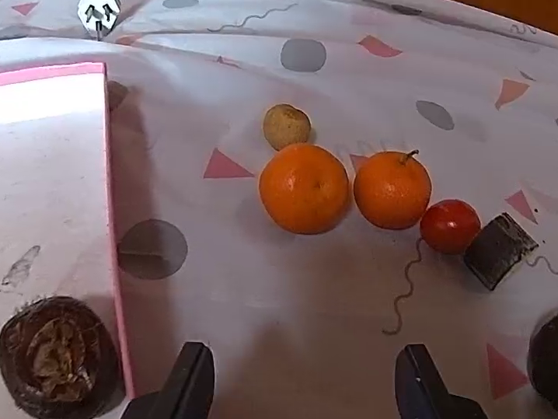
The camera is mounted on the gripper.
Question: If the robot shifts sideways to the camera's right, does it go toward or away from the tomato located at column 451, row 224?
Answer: toward

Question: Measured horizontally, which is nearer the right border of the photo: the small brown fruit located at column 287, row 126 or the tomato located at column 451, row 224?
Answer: the tomato

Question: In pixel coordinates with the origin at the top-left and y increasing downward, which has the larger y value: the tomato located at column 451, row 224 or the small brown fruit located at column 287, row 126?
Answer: the tomato

